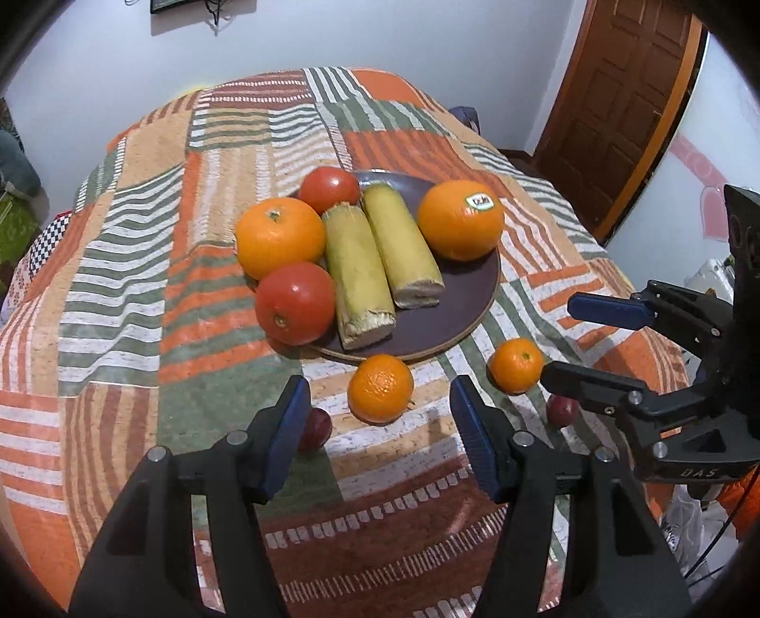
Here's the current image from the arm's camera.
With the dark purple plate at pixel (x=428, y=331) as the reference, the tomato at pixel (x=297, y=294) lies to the left in the picture.
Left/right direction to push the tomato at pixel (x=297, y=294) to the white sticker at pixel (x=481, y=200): right.
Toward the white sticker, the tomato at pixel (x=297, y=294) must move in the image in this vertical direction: up.
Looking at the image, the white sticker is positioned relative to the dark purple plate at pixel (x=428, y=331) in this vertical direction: up.
